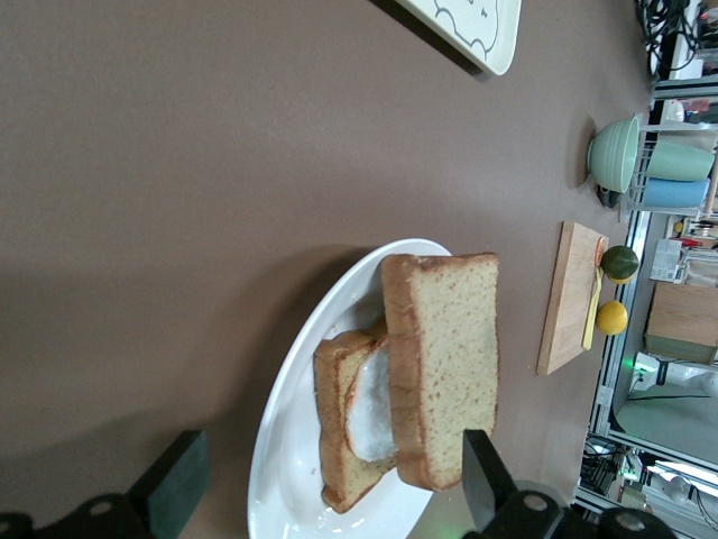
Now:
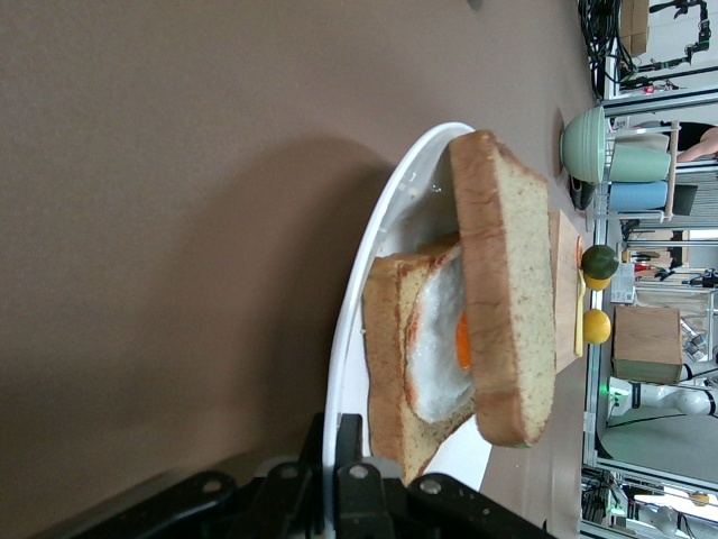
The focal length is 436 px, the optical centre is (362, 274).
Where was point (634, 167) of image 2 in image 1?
[674, 165]
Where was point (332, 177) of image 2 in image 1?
[331, 285]
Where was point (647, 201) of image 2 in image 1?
[684, 199]
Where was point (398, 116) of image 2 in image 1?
[394, 213]
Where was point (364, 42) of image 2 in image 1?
[364, 171]
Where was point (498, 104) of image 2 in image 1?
[506, 153]
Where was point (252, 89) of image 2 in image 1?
[273, 249]
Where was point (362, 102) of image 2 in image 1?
[361, 218]
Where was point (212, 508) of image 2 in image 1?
on the gripper
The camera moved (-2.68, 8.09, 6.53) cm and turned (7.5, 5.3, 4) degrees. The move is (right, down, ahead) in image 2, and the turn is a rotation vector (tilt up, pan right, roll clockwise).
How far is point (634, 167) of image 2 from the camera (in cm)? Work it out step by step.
In image 1: (674, 165)
Lens distortion: small
Without the rotation = (674, 165) rotated by (-7.5, -5.3, -4) degrees = (604, 210)
Shift in y = 210 - 167 = 43 px
Pixels from centre = 210 - 274 = -64 px
Depth = (focal length * move down - pixels from centre * move ahead) / shift = (436 * 8.09 - (-64) * 6.53) / 43 = (3527.24 - (-417.92)) / 43 = 3945.16 / 43 = 91.7 cm
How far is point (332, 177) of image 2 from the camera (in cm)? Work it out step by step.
In image 1: (331, 285)
Lens distortion: small
Without the rotation = (331, 285) rotated by (-7.5, -5.3, -4) degrees = (292, 347)
Shift in y = 347 - 177 = 170 px
Pixels from centre = 347 - 274 = 73 px
Depth = (focal length * move down - pixels from centre * move ahead) / shift = (436 * 8.09 - 73 * 6.53) / 170 = (3527.24 - 476.69) / 170 = 3050.55 / 170 = 17.9 cm
